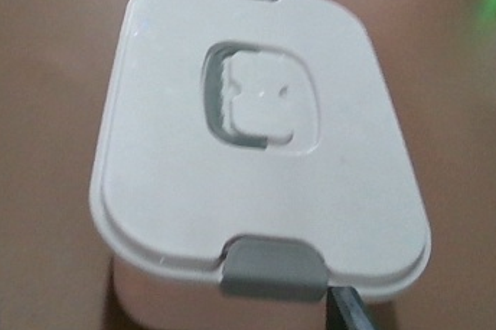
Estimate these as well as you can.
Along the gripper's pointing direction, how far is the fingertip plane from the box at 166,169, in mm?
216
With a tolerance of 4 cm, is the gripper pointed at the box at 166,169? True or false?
True
